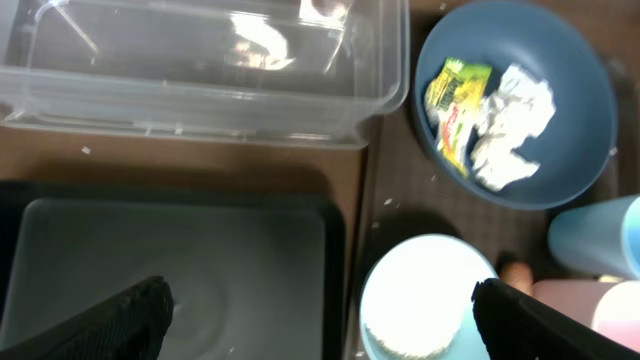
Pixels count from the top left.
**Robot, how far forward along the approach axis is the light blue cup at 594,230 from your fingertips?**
Still 15.8 centimetres.

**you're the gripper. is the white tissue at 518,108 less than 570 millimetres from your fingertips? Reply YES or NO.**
YES.

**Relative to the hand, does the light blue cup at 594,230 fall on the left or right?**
The answer is right.

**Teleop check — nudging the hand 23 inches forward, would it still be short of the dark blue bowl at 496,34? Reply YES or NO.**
NO.

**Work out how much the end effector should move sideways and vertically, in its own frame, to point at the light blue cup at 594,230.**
To center the light blue cup at 594,230 on the tool axis, the gripper moves 23.3 centimetres right and 8.7 centimetres down.

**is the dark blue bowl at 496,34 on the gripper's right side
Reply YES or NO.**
YES.

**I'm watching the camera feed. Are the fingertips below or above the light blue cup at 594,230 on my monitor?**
In the 2D image, the fingertips are below the light blue cup at 594,230.

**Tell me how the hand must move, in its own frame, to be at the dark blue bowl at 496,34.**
Go 18.1 centimetres right, 6.2 centimetres up and 29.9 centimetres forward.

